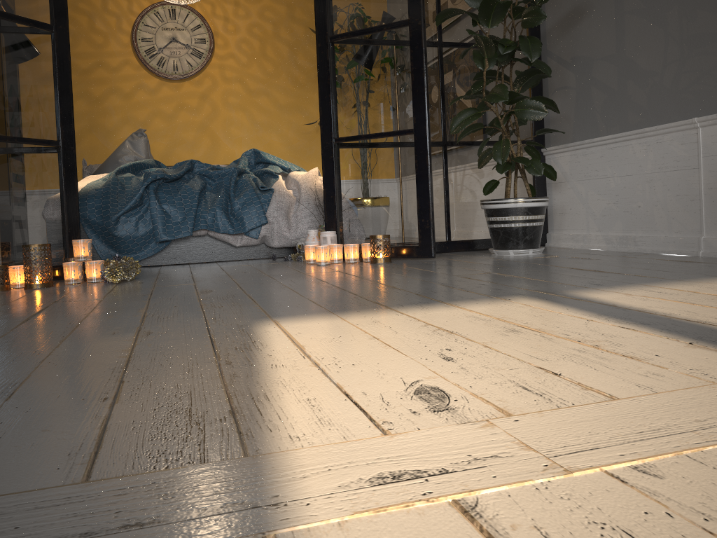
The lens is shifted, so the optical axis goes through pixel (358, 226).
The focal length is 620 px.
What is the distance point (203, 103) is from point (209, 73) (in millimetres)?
285

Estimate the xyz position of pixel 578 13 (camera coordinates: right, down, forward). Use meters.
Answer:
(1.22, -1.18, 3.43)

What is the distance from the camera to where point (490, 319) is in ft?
4.63

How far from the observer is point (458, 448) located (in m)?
0.65

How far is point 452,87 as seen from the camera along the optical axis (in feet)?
11.9

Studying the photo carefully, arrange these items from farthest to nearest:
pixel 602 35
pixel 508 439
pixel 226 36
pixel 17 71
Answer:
pixel 226 36 → pixel 602 35 → pixel 17 71 → pixel 508 439

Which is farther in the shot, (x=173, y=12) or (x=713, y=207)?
(x=173, y=12)

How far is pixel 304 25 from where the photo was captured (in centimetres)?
608

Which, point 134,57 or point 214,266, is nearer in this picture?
point 214,266

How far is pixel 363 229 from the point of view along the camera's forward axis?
3.33 m

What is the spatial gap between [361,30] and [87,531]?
306 centimetres

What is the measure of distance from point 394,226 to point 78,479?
2677mm

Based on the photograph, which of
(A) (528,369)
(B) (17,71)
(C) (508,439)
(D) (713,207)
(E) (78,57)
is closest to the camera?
(C) (508,439)

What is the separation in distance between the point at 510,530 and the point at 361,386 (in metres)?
0.44

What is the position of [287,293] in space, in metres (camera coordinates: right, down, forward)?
(-0.24, 0.22, 2.07)

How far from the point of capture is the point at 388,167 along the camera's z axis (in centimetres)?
324

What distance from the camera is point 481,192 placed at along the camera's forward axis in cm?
370

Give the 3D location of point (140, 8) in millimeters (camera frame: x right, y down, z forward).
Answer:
(-1990, -1994, 5653)

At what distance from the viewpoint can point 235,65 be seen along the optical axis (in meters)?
5.90

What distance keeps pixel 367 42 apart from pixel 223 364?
8.27 ft

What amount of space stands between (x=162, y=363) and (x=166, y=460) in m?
0.48

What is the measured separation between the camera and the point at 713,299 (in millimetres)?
1525

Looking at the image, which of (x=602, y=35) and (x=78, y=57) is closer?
(x=602, y=35)
